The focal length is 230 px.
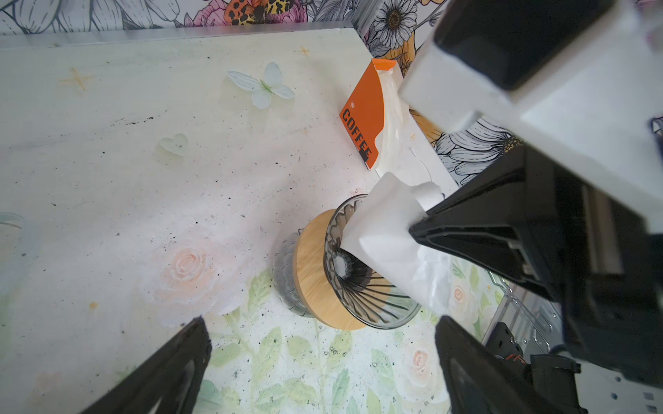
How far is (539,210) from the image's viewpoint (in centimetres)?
9.2

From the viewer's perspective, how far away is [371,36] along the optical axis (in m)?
0.67

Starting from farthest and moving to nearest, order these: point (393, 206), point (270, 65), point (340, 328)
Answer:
point (270, 65), point (340, 328), point (393, 206)

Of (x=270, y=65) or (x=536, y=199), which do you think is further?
(x=270, y=65)

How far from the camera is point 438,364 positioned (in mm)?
382

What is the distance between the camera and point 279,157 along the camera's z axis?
39.0cm

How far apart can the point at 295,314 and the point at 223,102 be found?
12.88 inches

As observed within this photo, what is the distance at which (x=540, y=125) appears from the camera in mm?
56

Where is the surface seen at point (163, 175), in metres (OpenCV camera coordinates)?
(-0.211, -0.030, 0.308)

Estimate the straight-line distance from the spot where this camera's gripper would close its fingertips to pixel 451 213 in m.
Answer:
0.10

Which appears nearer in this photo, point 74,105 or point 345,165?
point 74,105

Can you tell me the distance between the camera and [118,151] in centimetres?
29.5

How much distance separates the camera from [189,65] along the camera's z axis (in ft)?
1.24

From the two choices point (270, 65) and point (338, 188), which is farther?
point (270, 65)

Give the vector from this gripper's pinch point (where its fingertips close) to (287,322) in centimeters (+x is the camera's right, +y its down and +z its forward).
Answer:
(-4.8, 10.3, 21.5)

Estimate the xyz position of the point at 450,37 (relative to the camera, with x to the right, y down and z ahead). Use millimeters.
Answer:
(34, -41, 63)

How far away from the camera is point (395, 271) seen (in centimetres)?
18.2

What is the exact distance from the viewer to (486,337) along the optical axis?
1.470 ft

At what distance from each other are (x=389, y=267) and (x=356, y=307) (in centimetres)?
4.3

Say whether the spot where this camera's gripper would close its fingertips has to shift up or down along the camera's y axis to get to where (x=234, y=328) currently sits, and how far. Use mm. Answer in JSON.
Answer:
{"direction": "down", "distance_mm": 96}

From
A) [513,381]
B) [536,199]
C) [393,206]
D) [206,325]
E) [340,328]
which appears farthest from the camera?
[206,325]

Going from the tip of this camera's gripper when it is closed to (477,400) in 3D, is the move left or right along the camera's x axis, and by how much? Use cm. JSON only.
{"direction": "right", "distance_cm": 5.2}

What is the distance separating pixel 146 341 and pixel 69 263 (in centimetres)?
10.9

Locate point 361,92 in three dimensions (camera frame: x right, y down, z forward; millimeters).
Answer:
(67, -175, 410)

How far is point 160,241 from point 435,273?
0.990 ft

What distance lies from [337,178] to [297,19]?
0.39 meters

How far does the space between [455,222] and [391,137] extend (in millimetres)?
301
